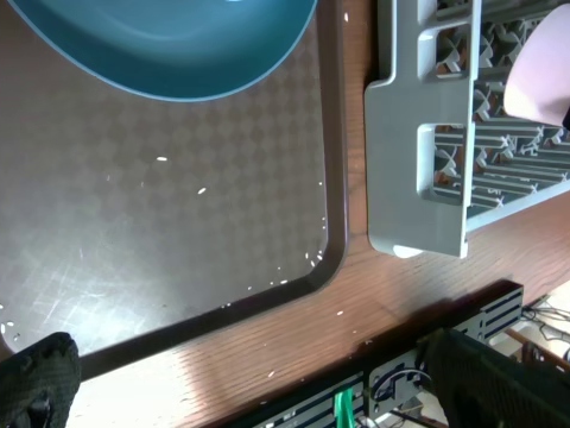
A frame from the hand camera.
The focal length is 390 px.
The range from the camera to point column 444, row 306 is 51 centimeters.
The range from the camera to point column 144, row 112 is 26 centimeters.
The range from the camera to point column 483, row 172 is 46 centimeters.
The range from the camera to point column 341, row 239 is 37 centimeters.
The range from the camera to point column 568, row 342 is 259 centimeters.
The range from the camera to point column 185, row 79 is 24 centimeters.
